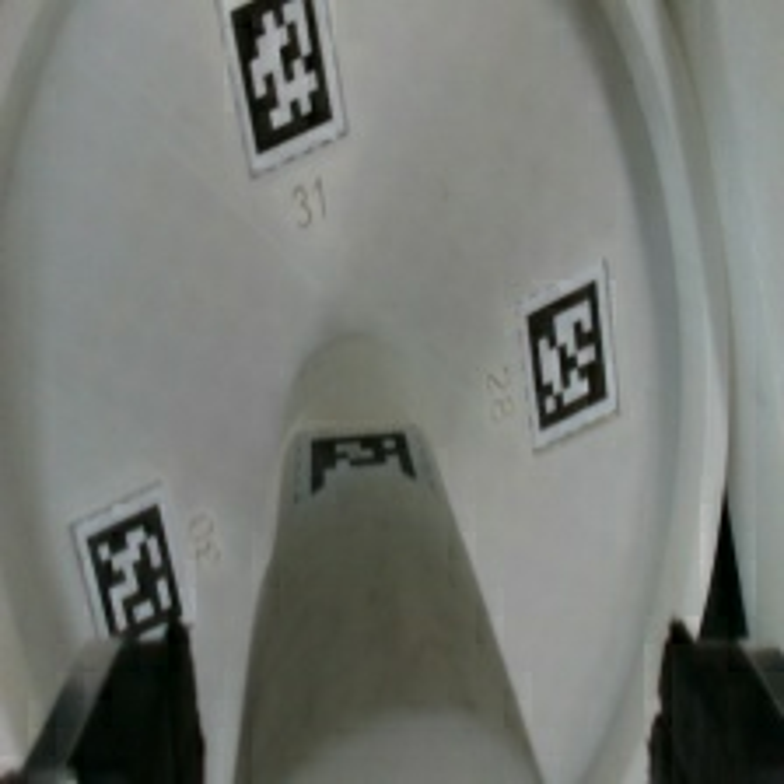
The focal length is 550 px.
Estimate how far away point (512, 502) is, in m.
0.16
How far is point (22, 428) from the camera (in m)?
0.14
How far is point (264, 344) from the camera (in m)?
0.15
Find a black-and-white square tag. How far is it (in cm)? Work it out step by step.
Location: (281, 54)
Edges: (237, 87), (337, 71)
Span in pixels = √((337 − 237)² + (87 − 71)²) = 101 px
True span ≈ 2.5 cm
Depth = focal length × true span / span in pixels = 550 × 2.5 / 101 = 13.6 cm
